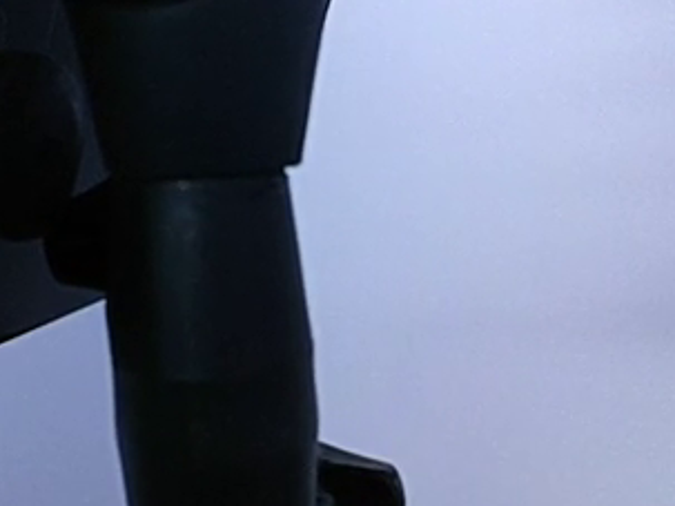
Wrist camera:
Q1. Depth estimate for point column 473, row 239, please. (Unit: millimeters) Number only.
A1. 583

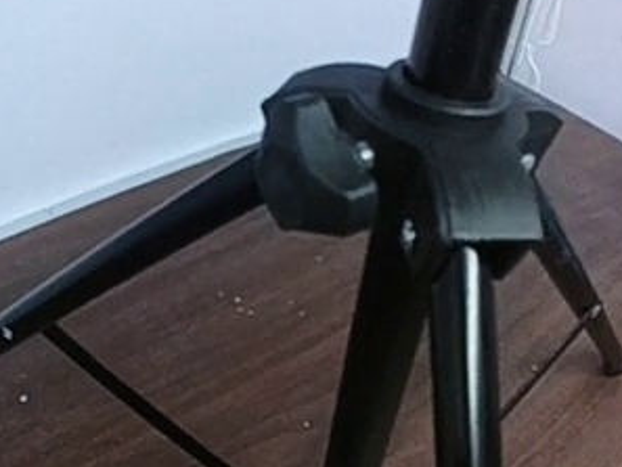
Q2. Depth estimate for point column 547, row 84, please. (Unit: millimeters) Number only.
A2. 807

